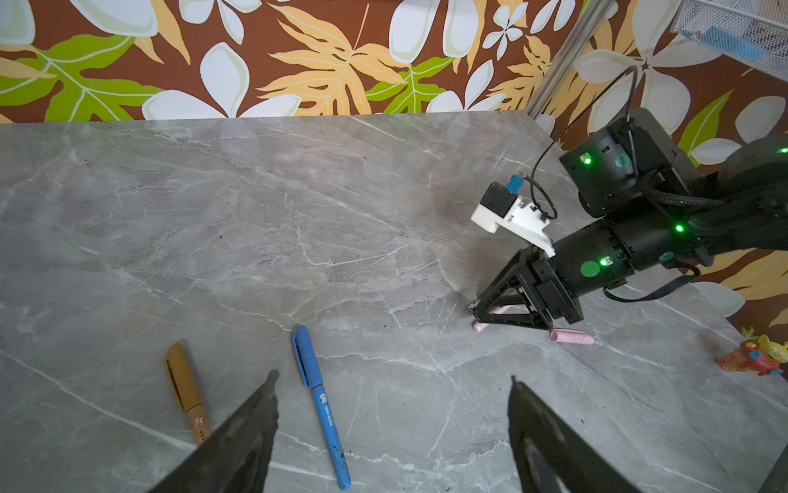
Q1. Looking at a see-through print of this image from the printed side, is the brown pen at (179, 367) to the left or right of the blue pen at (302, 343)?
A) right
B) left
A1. B

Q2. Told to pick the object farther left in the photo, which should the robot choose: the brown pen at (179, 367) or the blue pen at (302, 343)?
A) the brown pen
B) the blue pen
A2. A

